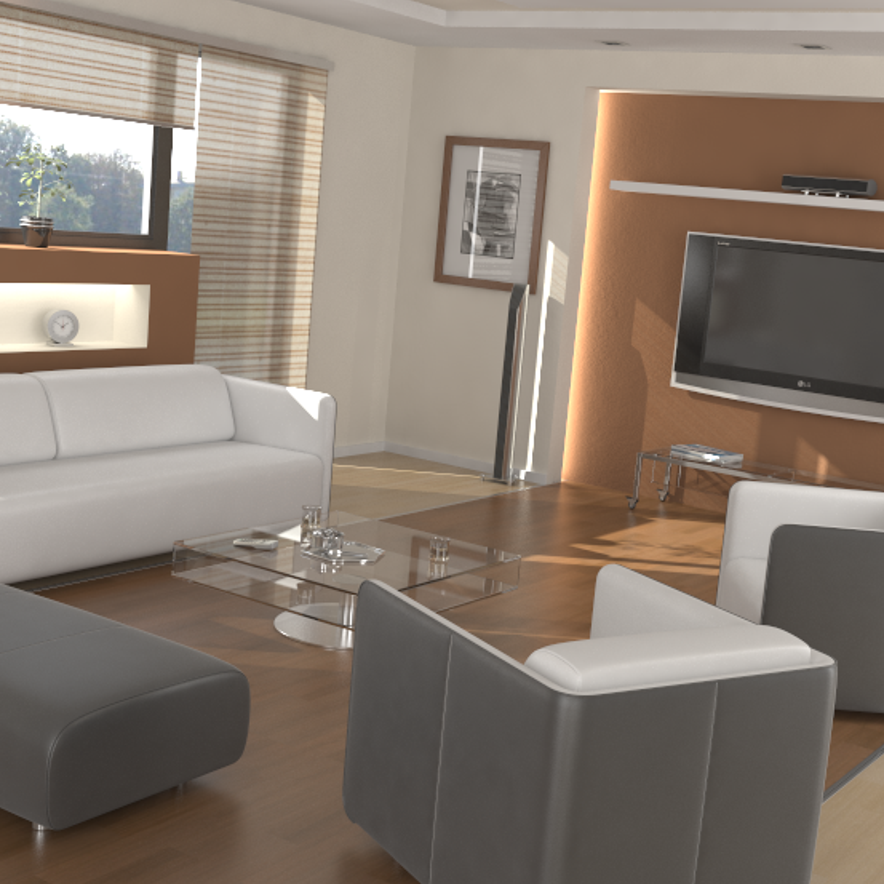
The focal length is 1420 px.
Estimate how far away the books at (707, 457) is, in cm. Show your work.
Opposite edges: (671, 453), (743, 460)
Actual size ≈ 40.0 cm
Size in the image = sqrt((743 - 671)^2 + (460 - 453)^2) = 72 px
Distance from the camera = focal length * actual size / size in the image = 1420 * 40.0 / 72 = 788.9 cm
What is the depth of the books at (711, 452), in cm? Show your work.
Opposite edges: (670, 447), (741, 461)
Actual size ≈ 39.9 cm
Size in the image = sqrt((741 - 670)^2 + (461 - 447)^2) = 72 px
Distance from the camera = focal length * actual size / size in the image = 1420 * 39.9 / 72 = 786.9 cm
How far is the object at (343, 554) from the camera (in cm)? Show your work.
Opposite edges: (300, 550), (385, 552)
Actual size ≈ 30.6 cm
Size in the image = sqrt((385 - 300)^2 + (552 - 550)^2) = 85 px
Distance from the camera = focal length * actual size / size in the image = 1420 * 30.6 / 85 = 511.2 cm
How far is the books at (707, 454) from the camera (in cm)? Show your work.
Opposite edges: (670, 448), (742, 461)
Actual size ≈ 40.4 cm
Size in the image = sqrt((742 - 670)^2 + (461 - 448)^2) = 73 px
Distance from the camera = focal length * actual size / size in the image = 1420 * 40.4 / 73 = 785.9 cm
